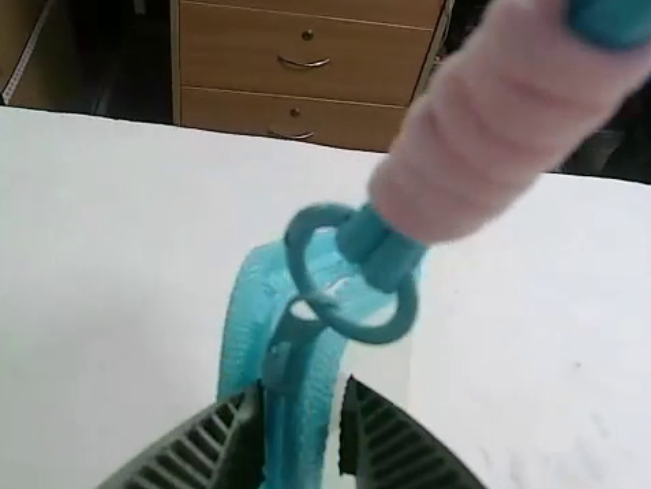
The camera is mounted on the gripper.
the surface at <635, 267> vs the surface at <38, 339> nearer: The surface at <38, 339>.
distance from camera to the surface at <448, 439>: 14 inches.
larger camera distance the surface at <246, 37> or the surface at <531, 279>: The surface at <246, 37>.
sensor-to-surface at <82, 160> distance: 18 inches.
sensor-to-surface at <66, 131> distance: 19 inches.
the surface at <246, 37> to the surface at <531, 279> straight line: 41 inches.
